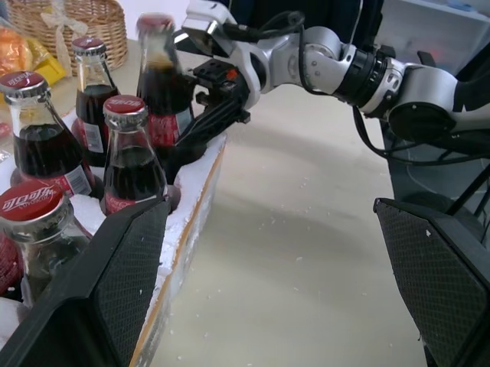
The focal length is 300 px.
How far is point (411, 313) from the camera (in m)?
0.08
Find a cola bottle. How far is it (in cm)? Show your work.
Pixel: (165, 91)
Endpoints: (143, 15), (187, 163)
Span in the image = sqrt((187 - 143)^2 + (163 - 15)^2) = 154 px
Actual span ≈ 12.7 cm
Depth = focal length * actual span / span in the image = 300 * 12.7 / 154 = 24.7 cm
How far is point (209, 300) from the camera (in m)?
0.29
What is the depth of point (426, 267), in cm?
7.4
